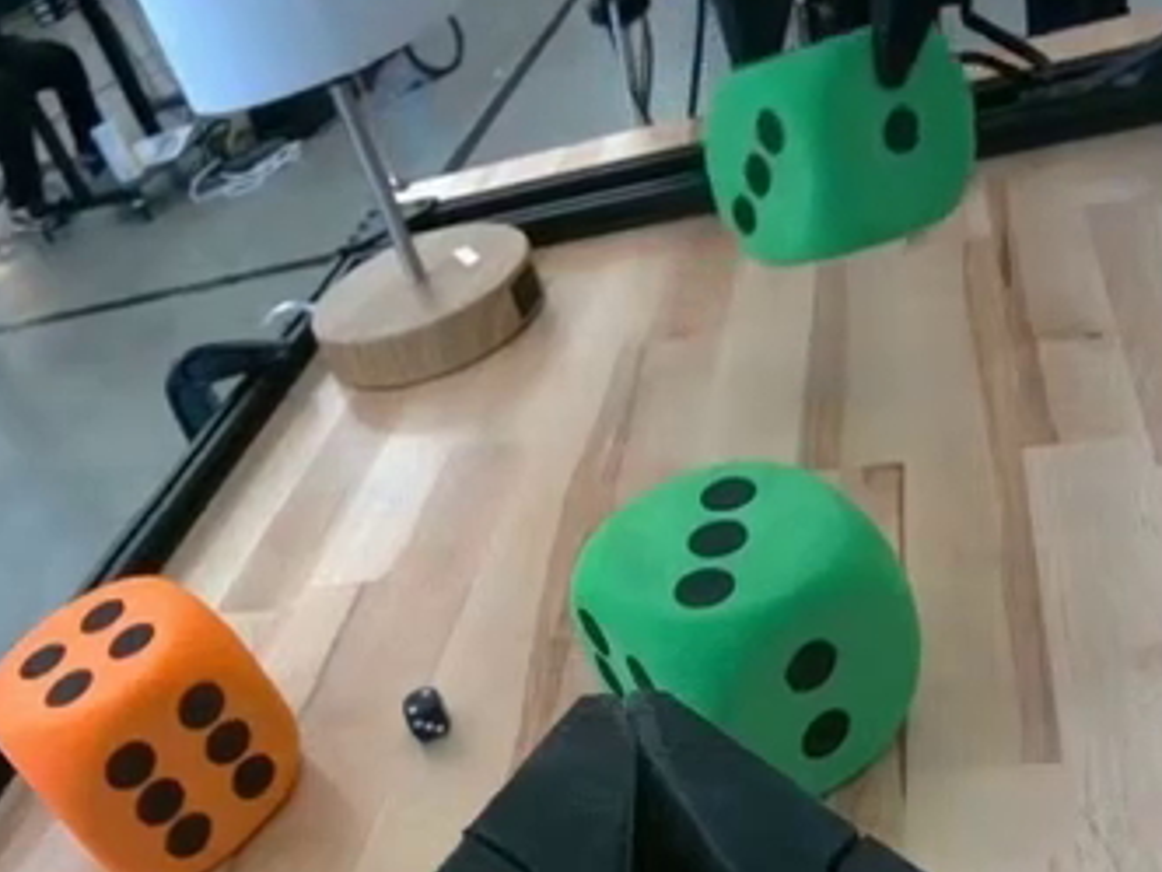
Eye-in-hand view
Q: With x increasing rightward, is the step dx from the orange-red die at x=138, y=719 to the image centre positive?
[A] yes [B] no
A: [A]
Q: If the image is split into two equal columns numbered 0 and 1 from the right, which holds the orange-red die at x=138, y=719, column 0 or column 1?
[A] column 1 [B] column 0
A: [A]
